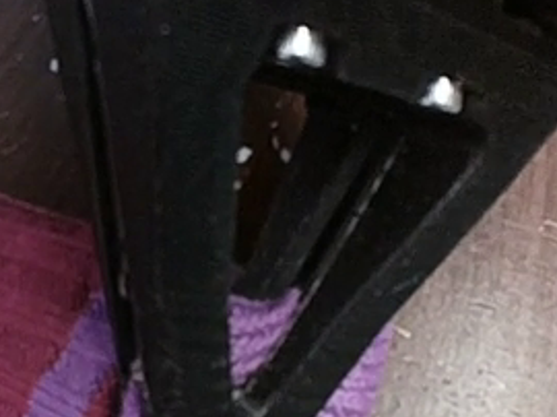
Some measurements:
The real-world distance between the surface at (118, 23) and the surface at (351, 27) is approximately 2.3 cm.
The vector from the surface at (347, 172) to the surface at (81, 323) has a length of 5.0 cm.
The surface at (201, 232) lies at roughly 7.3 cm from the camera.
Looking through the camera, the surface at (347, 172) is about 10.1 cm away.
The surface at (537, 168) is more remote from the camera than the surface at (81, 323) by 4.2 cm.
The distance from the camera to the surface at (351, 27) comes out to 6.8 cm.
The surface at (118, 23) is at a depth of 6.6 cm.
